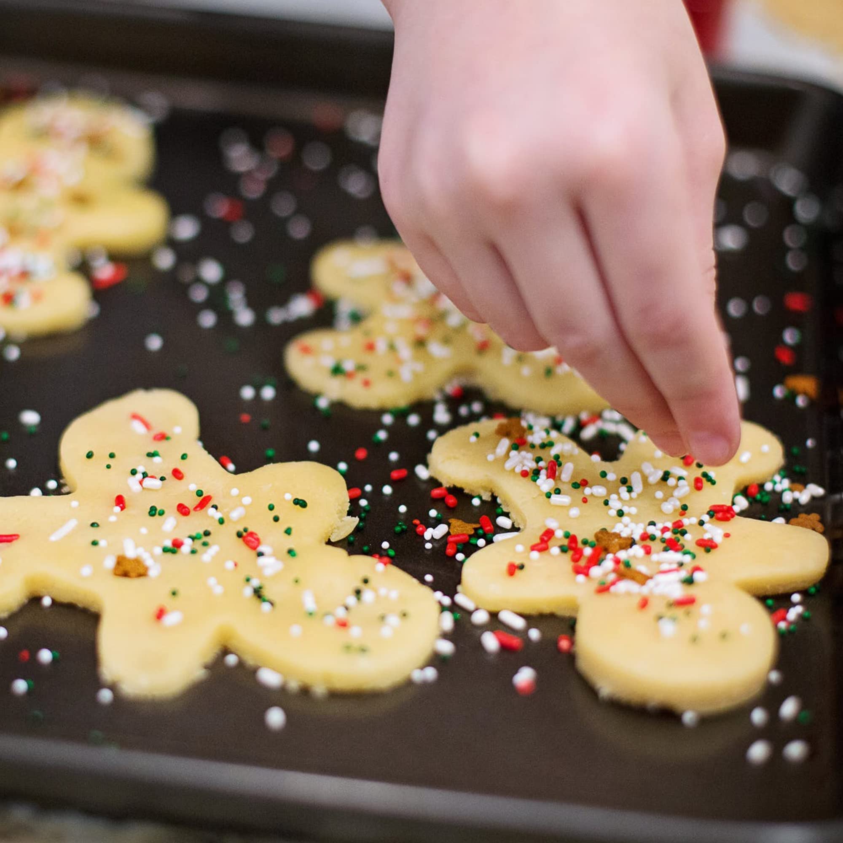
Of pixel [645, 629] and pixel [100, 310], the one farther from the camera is pixel [100, 310].
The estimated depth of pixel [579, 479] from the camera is 364 mm.
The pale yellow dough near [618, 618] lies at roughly 326 mm from the camera.
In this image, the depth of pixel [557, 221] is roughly 299 mm.
